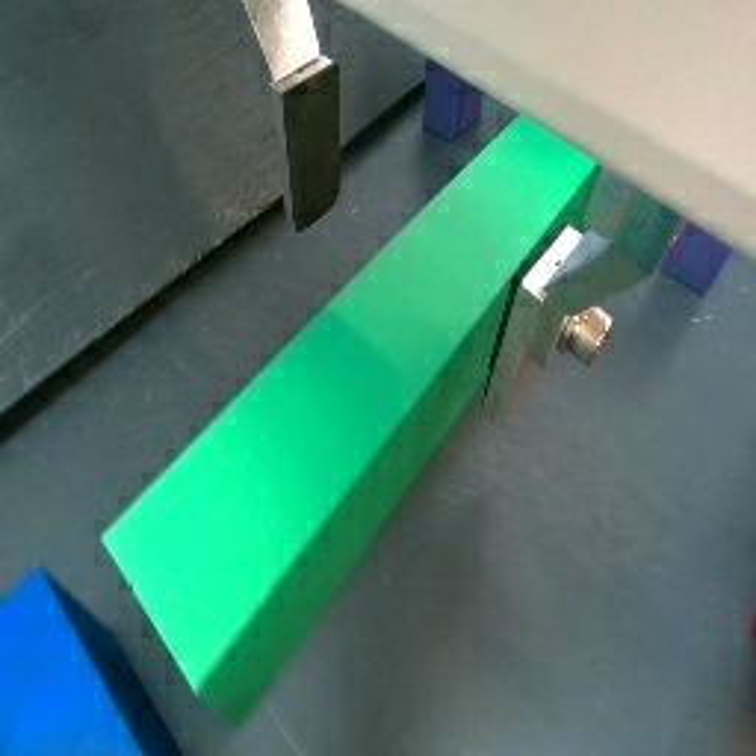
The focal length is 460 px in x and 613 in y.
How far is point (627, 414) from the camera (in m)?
0.17
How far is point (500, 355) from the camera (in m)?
0.13
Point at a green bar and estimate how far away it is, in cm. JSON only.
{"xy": [249, 535], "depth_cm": 10.6}
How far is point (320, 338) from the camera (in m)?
0.13
